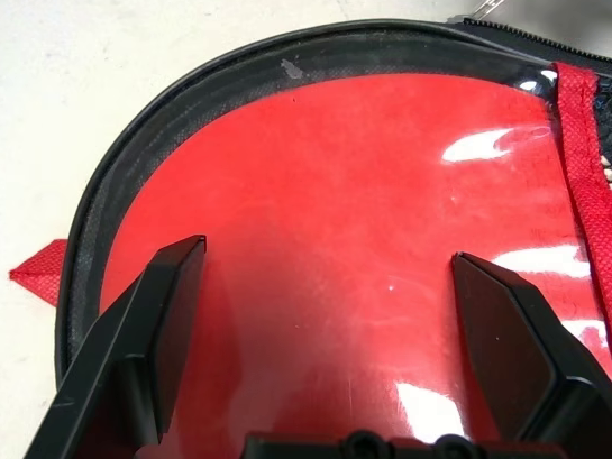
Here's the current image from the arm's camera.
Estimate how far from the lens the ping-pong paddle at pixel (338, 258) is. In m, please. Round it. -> about 0.13 m
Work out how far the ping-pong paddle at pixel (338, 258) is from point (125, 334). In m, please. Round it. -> about 0.07 m
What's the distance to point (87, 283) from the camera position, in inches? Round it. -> about 5 in
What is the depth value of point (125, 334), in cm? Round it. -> about 8 cm
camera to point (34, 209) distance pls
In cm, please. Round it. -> about 16 cm
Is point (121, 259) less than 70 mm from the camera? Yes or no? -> no
